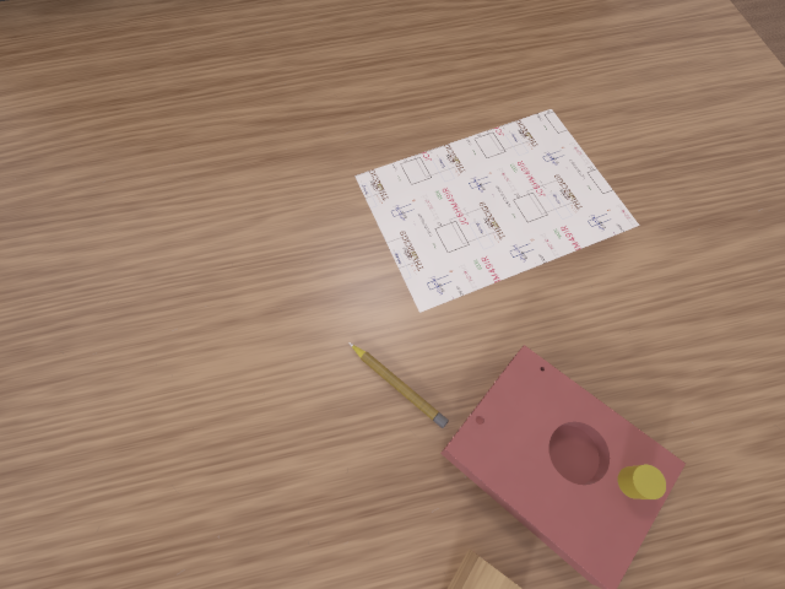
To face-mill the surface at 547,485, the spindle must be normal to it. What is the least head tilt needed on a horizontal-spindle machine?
90°.

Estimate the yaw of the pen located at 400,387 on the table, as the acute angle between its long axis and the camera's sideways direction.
41°.

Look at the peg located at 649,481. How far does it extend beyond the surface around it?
0.03 metres.

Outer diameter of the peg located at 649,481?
0.03 metres.

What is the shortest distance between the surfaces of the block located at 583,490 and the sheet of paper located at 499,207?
0.09 metres.

